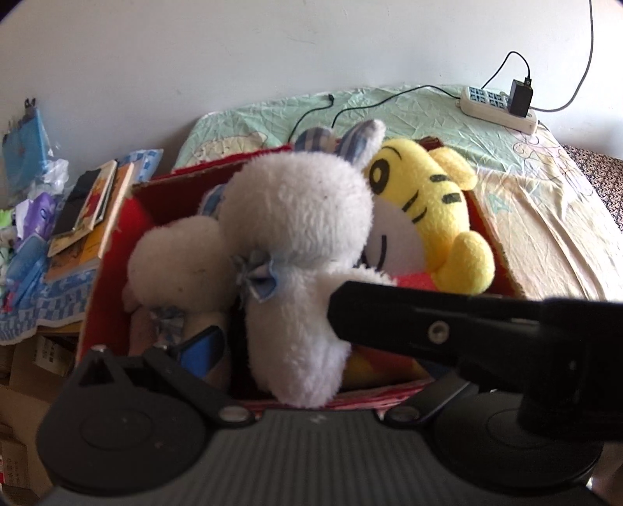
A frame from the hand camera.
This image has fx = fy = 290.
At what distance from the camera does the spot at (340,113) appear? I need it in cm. 48.3 centimeters
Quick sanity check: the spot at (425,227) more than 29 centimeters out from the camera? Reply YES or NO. NO
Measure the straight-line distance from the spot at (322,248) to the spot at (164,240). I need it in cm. 9.2 centimeters
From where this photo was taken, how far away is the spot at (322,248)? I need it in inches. 4.7 inches
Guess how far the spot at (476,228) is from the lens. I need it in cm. 17.6 centimeters
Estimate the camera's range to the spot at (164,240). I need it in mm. 145 millimeters
